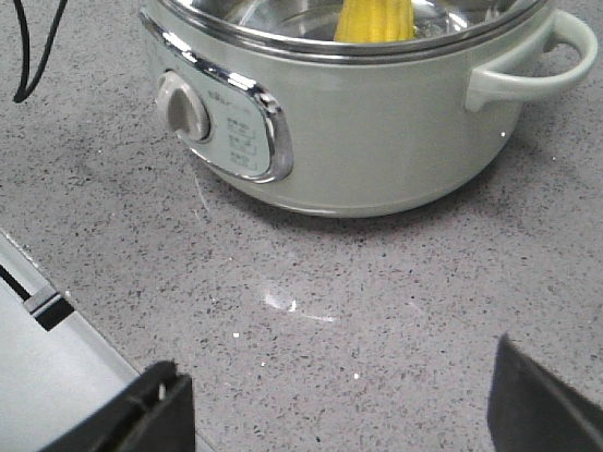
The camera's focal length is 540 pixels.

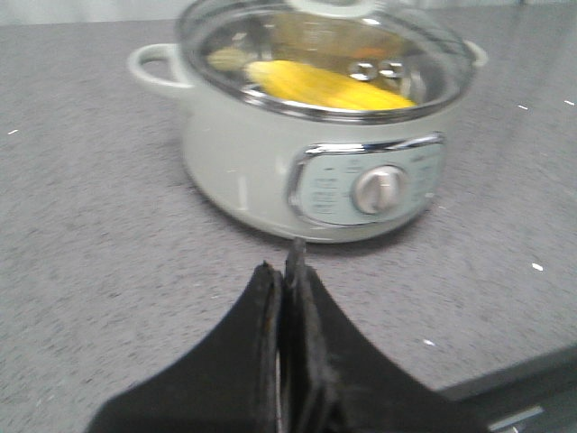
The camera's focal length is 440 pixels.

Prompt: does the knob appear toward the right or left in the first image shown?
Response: left

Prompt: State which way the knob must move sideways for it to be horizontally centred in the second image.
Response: left

